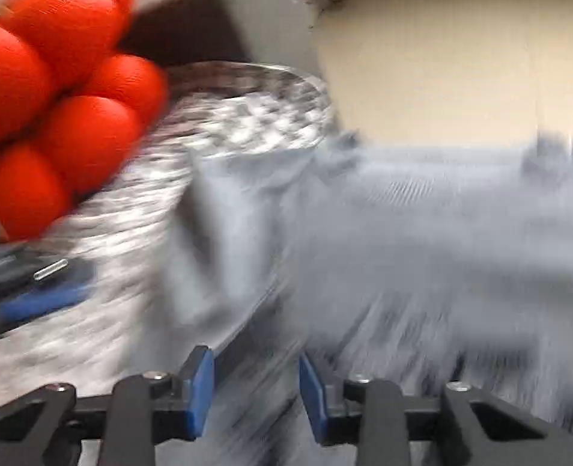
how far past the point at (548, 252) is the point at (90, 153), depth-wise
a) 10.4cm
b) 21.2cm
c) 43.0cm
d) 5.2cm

b) 21.2cm

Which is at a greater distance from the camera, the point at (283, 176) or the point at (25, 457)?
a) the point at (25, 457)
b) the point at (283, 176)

b) the point at (283, 176)

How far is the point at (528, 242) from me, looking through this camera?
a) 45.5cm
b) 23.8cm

b) 23.8cm

